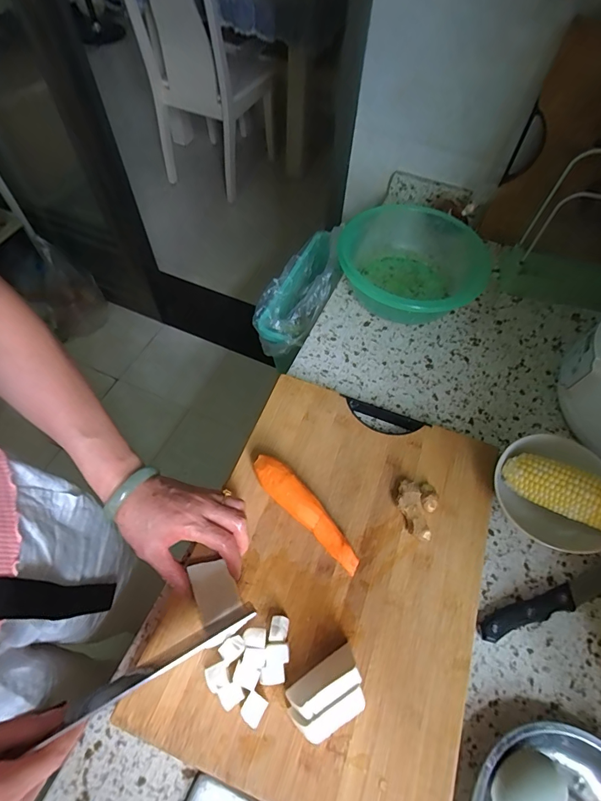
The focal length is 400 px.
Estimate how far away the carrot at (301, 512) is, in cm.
43.4
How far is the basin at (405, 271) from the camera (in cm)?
64.0
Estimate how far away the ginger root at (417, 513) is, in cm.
44.7
